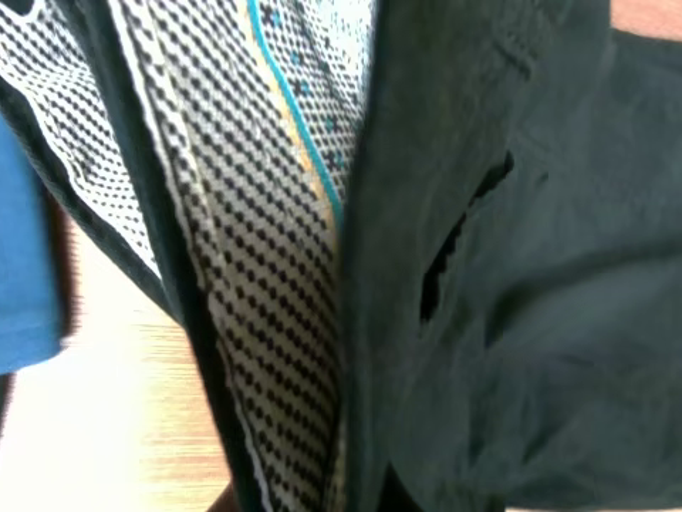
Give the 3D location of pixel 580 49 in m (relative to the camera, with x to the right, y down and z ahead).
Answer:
(0.122, -0.105, 0.238)

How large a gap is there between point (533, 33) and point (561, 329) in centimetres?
16.0

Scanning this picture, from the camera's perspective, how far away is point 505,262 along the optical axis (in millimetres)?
249

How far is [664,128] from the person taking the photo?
0.880ft

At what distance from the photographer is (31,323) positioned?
0.175m

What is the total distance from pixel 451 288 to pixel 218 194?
0.595 feet

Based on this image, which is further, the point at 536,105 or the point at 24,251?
the point at 536,105

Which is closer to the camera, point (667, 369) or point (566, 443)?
point (566, 443)

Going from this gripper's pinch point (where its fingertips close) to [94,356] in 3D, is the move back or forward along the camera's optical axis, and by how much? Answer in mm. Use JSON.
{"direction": "forward", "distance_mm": 107}

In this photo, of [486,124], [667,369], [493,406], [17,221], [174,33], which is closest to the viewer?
[174,33]

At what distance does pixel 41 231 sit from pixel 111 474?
0.410ft

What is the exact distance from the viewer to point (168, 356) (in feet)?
0.698

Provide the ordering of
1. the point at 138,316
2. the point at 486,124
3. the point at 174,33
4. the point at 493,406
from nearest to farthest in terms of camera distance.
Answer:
the point at 174,33 → the point at 138,316 → the point at 486,124 → the point at 493,406

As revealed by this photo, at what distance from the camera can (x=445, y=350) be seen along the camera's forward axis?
0.776ft

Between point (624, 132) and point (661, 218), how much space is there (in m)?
0.064

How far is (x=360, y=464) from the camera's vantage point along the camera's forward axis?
0.066 meters

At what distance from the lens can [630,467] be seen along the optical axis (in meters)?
0.297

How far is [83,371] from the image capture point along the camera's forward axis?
0.202m

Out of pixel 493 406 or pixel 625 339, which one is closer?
pixel 493 406

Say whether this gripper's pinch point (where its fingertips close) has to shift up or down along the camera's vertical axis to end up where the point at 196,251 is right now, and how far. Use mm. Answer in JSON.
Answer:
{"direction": "up", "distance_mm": 35}

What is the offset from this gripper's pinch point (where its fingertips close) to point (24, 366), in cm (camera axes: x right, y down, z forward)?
(-12.2, 1.0, 8.4)

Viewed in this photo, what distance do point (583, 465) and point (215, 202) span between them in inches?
11.97

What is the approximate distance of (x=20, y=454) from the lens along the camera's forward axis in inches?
7.95

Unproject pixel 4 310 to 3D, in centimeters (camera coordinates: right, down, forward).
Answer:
(-12.9, 2.1, 17.0)

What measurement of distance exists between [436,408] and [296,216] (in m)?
0.184

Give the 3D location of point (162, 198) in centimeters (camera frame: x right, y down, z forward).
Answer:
(-2.7, -0.9, 6.9)

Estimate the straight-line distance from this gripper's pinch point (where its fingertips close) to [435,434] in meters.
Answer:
0.161
